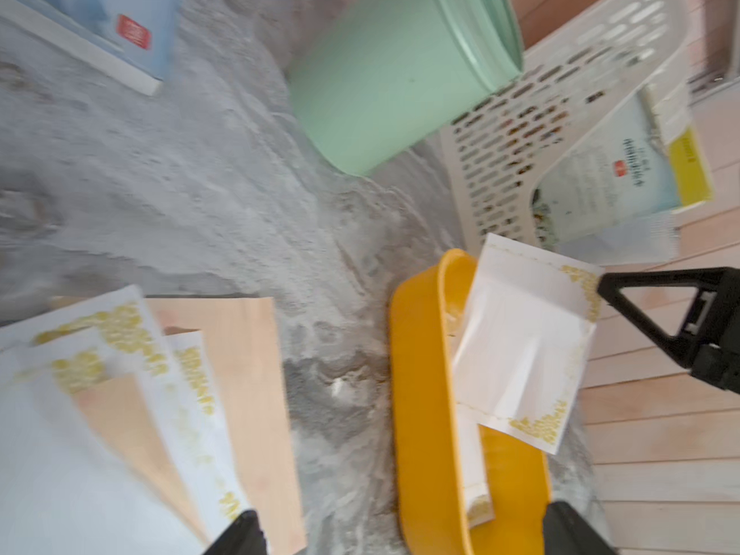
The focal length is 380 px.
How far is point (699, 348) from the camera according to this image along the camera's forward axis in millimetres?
216

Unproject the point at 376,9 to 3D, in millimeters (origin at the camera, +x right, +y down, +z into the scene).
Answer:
(6, -163, 262)

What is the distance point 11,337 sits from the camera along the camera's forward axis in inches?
6.12

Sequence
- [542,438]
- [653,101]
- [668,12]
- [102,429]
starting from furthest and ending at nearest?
[653,101], [668,12], [542,438], [102,429]

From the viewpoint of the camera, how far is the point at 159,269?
0.683 ft

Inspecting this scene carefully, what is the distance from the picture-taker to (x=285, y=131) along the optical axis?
305mm

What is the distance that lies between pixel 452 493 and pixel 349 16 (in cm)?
31.0

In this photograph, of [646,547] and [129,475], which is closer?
[129,475]

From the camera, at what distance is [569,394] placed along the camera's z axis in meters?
0.291

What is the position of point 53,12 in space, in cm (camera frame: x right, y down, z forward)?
(-14.1, -11.1, 19.5)

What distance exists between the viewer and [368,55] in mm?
271

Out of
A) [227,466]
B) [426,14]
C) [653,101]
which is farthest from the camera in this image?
[653,101]

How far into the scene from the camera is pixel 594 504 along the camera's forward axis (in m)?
0.586

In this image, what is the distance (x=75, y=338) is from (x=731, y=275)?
1.120ft

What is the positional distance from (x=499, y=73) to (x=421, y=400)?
0.216m

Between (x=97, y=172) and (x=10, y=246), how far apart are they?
50 mm

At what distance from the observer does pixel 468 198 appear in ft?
1.581

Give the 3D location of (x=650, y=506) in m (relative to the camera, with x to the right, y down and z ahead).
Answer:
(0.495, 0.378, 0.603)

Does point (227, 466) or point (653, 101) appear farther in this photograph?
point (653, 101)

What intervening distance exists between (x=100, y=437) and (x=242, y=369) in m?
0.071

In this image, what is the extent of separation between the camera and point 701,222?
61.1 cm

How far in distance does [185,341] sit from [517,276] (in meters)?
0.245

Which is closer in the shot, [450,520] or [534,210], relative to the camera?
[450,520]
